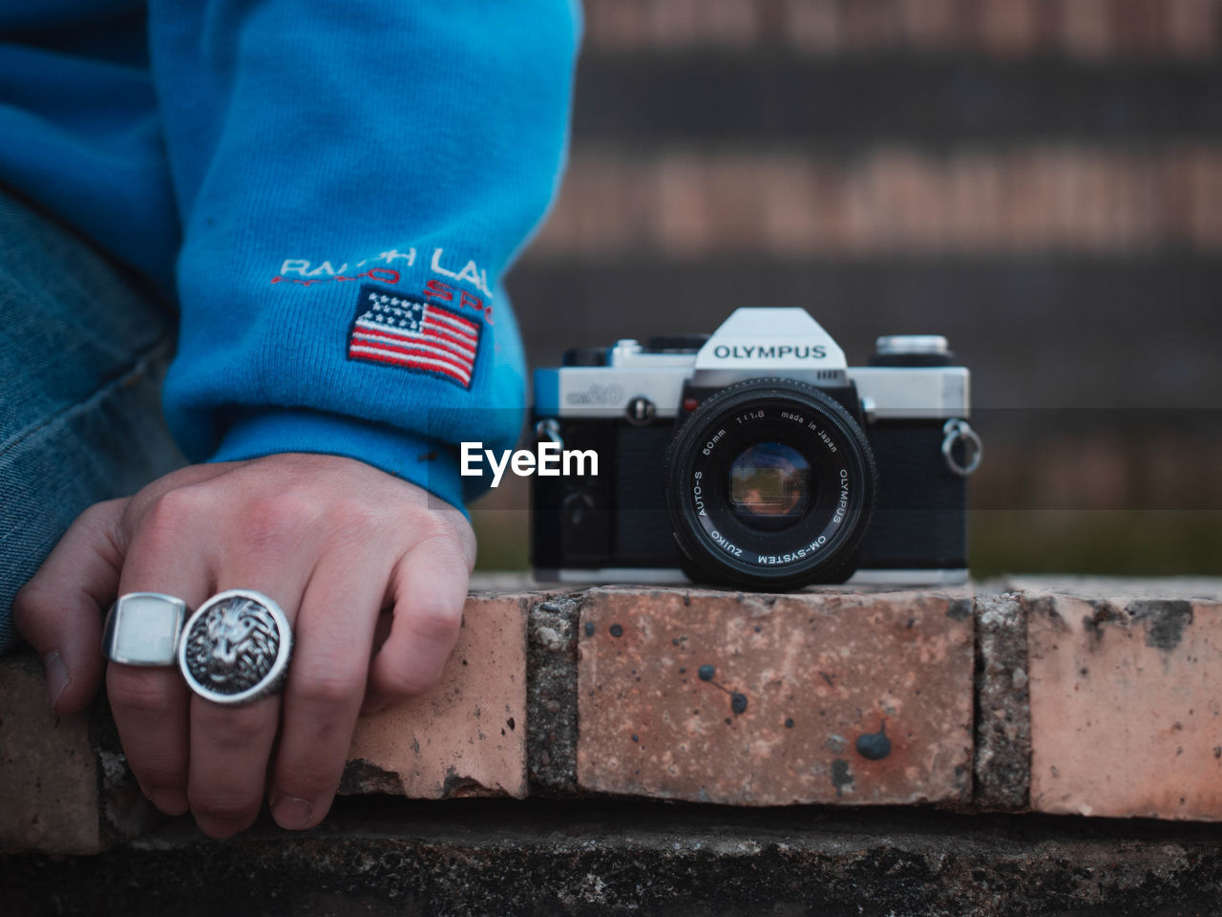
What's the distance to the brick at (775, 698) from the camera position?
0.41m.
What's the minimum gripper opening that fits around the silver ring at (236, 649)?
Best guess: 0.03m.
Please tell me the depth of the camera lens at (771, 487) as seen from the camera.
Close to 0.46m.
